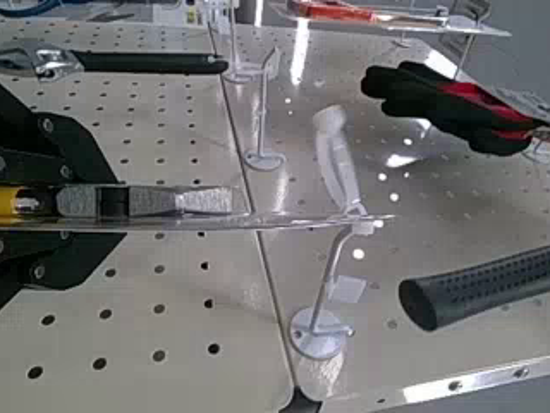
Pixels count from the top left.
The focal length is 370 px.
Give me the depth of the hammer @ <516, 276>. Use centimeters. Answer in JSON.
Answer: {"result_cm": 16.8}
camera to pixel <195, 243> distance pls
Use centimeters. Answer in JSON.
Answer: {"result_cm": 25.5}
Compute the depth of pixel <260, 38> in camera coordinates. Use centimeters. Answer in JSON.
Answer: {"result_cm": 57.0}
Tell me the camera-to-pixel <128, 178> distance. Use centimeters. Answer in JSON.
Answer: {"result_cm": 29.6}
